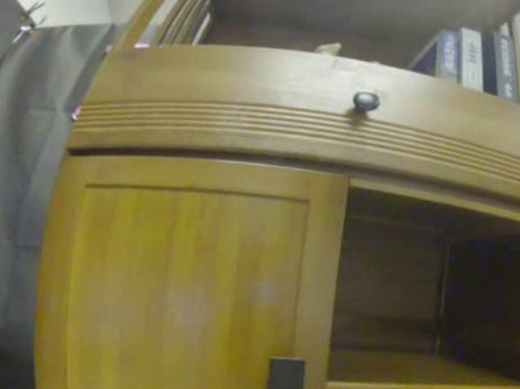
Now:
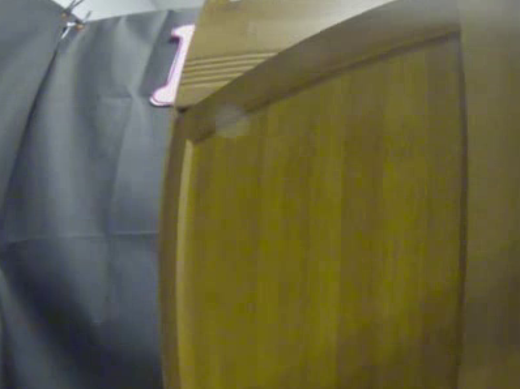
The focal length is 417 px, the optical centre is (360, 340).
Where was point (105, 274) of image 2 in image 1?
[8, 281]
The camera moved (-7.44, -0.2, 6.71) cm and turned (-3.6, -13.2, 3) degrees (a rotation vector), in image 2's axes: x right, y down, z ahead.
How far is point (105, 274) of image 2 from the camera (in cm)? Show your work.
In image 1: (8, 281)
Lens distortion: too large to triangulate
Depth: about 73.9 cm
